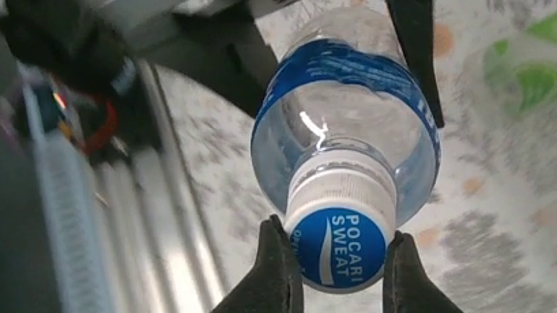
Robot, is the white bottle cap seen at (341, 222) under 0.05 m from your finger tips? Return JSON.
=> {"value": true}
